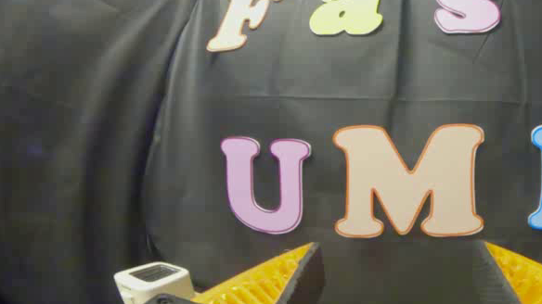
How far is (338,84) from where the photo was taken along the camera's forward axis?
74.5cm

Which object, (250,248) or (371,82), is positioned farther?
(250,248)

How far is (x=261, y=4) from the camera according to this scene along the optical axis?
96.0 centimetres

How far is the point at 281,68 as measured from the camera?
852 millimetres

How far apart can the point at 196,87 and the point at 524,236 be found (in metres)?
1.081

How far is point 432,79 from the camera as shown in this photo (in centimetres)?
62.0

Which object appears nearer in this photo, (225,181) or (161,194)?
(225,181)

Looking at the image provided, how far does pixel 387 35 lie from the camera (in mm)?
698

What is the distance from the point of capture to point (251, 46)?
933 mm

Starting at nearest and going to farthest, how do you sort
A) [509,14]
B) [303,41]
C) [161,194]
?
[509,14] → [303,41] → [161,194]

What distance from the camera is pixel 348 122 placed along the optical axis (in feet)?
2.336

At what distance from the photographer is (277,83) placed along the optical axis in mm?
847

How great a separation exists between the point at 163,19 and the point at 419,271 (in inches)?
52.06

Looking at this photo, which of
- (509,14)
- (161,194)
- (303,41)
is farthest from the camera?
(161,194)

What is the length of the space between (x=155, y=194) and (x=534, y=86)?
1.224 metres

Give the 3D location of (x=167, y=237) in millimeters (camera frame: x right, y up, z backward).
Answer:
(-403, -340, -1014)

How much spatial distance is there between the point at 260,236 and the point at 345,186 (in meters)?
0.303

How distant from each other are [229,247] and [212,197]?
6.71 inches

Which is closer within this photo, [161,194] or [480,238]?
[480,238]

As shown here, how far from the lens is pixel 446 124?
0.589m

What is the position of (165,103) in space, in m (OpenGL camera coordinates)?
(-0.413, 0.187, -1.090)

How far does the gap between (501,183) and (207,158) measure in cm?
81.2

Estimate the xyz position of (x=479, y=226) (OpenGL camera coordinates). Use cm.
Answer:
(43.3, -20.4, -53.3)
